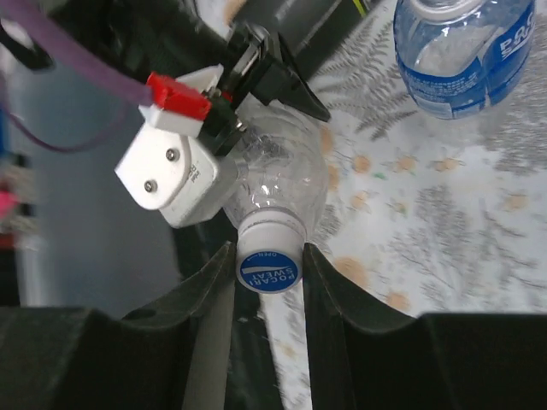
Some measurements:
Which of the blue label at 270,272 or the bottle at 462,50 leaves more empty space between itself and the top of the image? the blue label
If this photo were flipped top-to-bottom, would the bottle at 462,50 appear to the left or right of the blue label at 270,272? right
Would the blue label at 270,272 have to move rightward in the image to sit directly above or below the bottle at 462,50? yes
